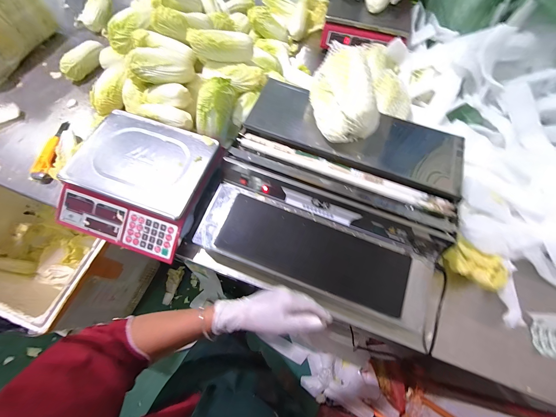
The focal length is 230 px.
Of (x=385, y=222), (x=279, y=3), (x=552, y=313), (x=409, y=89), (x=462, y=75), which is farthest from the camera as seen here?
(x=279, y=3)

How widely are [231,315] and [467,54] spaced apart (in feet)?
2.970

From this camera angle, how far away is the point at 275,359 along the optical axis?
115.2cm

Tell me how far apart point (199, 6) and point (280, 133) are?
56.7cm

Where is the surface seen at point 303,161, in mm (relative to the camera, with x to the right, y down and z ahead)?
(54, -101, 500)

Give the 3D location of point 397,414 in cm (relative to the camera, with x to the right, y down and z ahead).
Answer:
(51.4, 88.9, 101.0)

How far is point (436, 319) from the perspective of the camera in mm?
510

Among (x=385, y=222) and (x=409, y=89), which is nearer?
(x=385, y=222)

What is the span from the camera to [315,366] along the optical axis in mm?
1123

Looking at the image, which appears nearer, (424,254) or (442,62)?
(424,254)

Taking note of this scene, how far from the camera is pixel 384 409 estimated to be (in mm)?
1044

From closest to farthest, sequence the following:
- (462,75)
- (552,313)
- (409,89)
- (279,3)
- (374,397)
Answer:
(552,313)
(462,75)
(409,89)
(279,3)
(374,397)

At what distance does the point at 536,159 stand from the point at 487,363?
0.519 metres

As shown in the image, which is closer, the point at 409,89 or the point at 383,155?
the point at 383,155

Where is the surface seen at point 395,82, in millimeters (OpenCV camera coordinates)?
(323, -346, 641)

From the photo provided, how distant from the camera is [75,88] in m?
0.755

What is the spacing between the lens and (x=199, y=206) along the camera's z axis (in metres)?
0.582

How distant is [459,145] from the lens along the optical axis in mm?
529

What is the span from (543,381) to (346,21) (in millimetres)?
1134

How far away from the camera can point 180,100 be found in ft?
2.008

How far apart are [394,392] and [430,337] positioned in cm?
77.0

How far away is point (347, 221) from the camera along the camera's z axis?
0.499 m

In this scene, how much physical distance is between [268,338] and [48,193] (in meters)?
1.055
